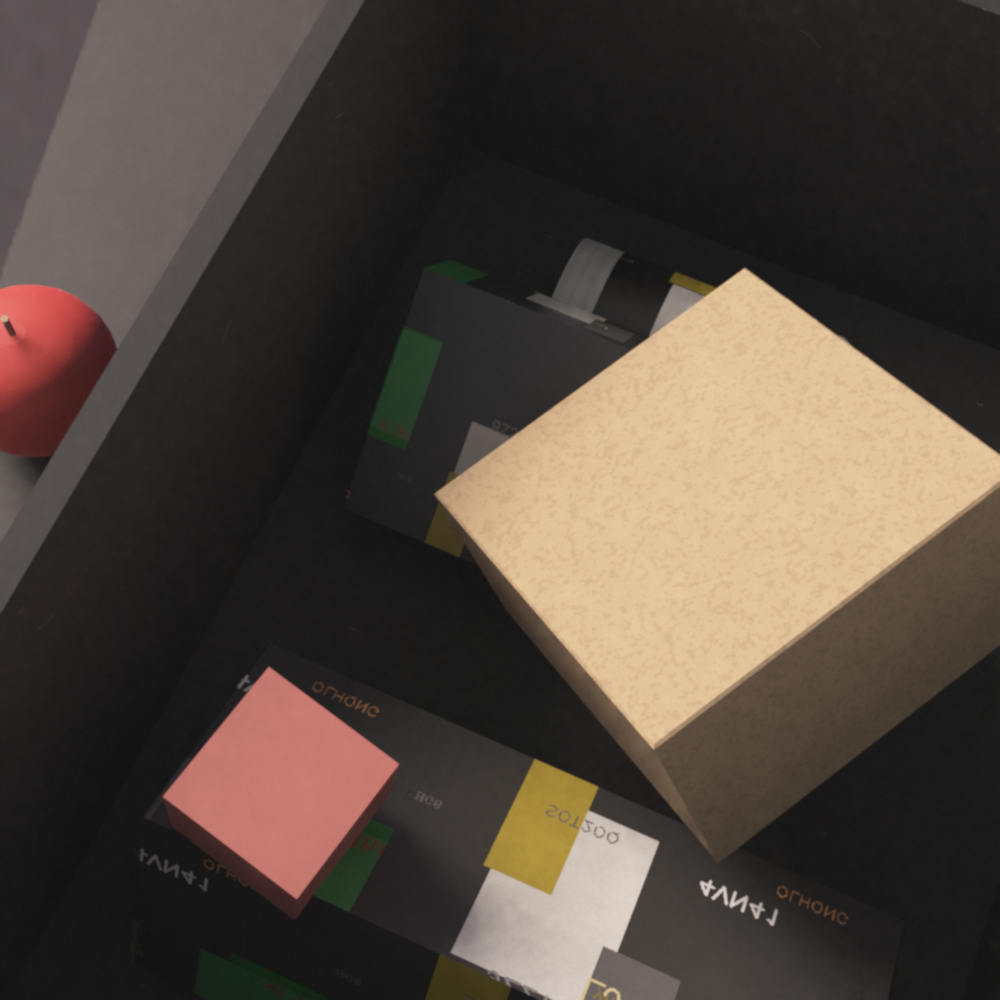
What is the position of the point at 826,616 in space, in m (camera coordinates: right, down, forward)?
(0.080, 0.029, 0.399)

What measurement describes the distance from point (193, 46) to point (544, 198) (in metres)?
0.162

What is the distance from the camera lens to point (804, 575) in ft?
1.340

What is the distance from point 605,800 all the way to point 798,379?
0.449 feet

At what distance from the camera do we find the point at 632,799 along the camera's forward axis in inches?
21.68

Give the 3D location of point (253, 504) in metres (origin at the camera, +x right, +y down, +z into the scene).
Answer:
(-0.085, 0.002, 0.564)

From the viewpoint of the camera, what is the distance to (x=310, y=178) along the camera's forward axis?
487mm

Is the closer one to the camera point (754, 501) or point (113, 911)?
point (754, 501)

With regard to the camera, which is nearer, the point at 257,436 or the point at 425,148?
the point at 257,436

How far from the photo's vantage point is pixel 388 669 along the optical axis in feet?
1.859

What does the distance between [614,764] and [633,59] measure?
0.242m

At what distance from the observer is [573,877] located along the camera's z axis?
46.0cm

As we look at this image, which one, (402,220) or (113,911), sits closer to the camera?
(113,911)

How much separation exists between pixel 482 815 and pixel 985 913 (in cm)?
18.5

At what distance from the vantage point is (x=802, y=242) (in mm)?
612

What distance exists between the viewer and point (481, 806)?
1.548 feet

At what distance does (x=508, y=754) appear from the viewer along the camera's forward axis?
1.602 ft
